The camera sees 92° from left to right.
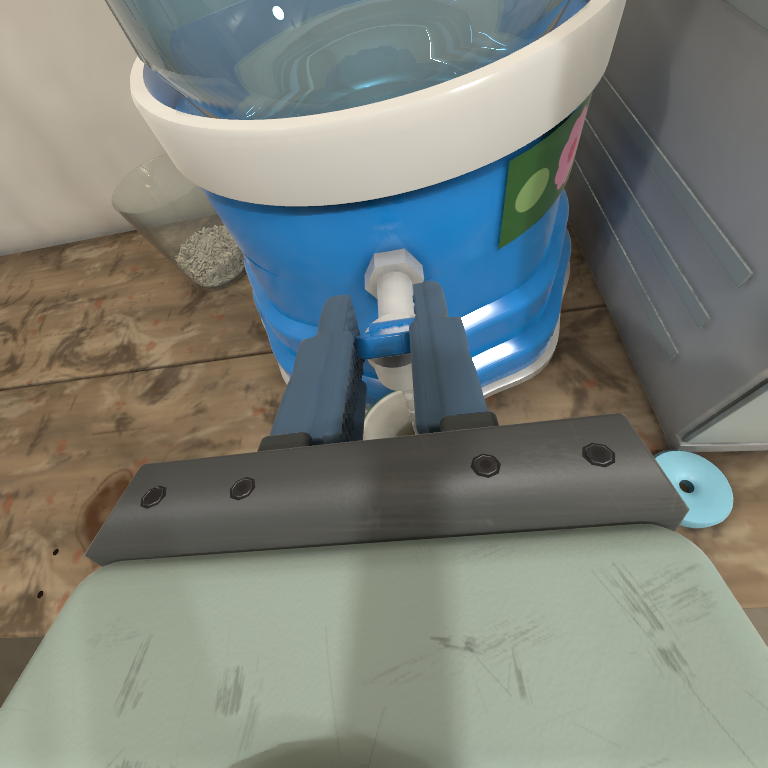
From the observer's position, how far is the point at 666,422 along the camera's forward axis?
30.0cm

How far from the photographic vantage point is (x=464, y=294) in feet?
0.844

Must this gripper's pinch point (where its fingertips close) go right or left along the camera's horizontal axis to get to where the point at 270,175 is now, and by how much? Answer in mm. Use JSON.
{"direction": "left", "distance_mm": 55}

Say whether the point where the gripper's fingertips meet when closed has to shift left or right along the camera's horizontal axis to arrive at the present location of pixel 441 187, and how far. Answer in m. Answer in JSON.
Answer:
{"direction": "right", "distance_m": 0.028}

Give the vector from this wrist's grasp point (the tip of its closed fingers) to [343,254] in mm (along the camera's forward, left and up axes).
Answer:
(65, 25, 50)

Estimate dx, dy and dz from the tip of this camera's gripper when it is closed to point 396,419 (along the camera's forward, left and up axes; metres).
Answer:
(0.139, -0.009, -0.055)

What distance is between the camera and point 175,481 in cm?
7.1

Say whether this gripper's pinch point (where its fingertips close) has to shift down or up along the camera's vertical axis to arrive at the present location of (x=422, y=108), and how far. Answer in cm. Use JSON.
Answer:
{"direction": "up", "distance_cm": 8.4}

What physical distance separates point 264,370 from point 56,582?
0.267 metres

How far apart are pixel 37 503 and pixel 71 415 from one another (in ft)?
0.328

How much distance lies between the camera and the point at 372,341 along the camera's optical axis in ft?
0.422

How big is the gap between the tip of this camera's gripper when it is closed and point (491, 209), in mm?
108

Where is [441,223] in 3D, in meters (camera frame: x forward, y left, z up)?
(0.202, -0.032, 0.088)

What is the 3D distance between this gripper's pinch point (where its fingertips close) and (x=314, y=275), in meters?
0.109

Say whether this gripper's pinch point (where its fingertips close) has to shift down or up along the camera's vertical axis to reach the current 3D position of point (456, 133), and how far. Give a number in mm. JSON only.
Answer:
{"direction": "up", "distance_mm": 81}

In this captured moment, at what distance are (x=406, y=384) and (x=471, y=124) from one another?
119 mm

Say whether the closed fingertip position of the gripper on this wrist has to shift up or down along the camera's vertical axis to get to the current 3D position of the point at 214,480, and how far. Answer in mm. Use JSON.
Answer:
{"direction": "down", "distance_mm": 45}

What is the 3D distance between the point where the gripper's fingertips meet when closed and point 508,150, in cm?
10.5

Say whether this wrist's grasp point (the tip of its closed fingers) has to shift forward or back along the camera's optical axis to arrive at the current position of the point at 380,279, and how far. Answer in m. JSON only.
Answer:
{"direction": "forward", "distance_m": 0.063}

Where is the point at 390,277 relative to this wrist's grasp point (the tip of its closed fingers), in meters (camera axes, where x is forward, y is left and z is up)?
(0.058, -0.002, 0.034)
